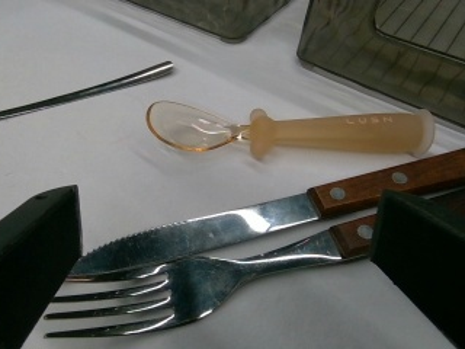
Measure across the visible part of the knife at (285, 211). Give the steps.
True span ≈ 1.2 cm
Endpoints: (282, 197), (290, 226)
Apparent span = √((290 − 282)² + (226 − 197)²) = 30 px
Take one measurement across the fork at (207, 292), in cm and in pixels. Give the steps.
True span ≈ 1.9 cm
Endpoints: (201, 257), (211, 312)
Apparent span = √((211 − 201)² + (312 − 257)²) = 56 px
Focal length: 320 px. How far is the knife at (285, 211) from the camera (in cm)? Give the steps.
Distance from the camera = focal length × true span ÷ apparent span = 320 × 1.2 ÷ 30 = 12.8 cm
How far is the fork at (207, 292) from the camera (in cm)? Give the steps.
Distance from the camera = focal length × true span ÷ apparent span = 320 × 1.9 ÷ 56 = 10.9 cm
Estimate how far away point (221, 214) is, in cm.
13.3
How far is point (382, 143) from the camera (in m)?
0.14
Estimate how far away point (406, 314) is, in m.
0.11
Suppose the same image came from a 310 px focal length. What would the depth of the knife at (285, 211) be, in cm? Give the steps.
Distance from the camera = focal length × true span ÷ apparent span = 310 × 1.2 ÷ 30 = 12.4 cm
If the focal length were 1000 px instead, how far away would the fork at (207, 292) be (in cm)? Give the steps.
Distance from the camera = focal length × true span ÷ apparent span = 1000 × 1.9 ÷ 56 = 33.9 cm
